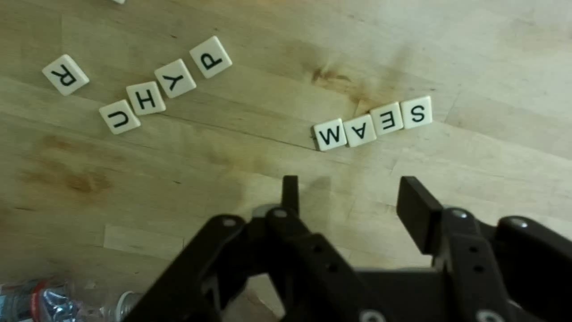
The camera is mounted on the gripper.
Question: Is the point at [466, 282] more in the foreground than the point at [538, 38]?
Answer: Yes

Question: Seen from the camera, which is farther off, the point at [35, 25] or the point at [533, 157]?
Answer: The point at [533, 157]

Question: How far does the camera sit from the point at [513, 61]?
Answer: About 8.1 inches

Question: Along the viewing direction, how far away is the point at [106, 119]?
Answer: About 8.2 inches

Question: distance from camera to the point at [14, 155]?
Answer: About 8.6 inches

